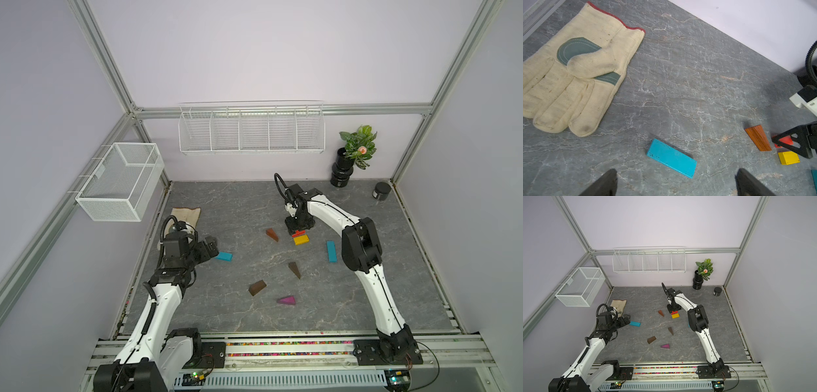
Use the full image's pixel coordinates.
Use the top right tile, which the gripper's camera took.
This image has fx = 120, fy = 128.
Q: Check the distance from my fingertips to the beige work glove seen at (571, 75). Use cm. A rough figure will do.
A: 23 cm
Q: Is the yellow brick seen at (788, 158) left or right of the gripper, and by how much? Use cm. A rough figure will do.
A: Right 30 cm
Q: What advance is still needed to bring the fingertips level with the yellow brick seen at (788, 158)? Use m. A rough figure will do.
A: 0.16 m
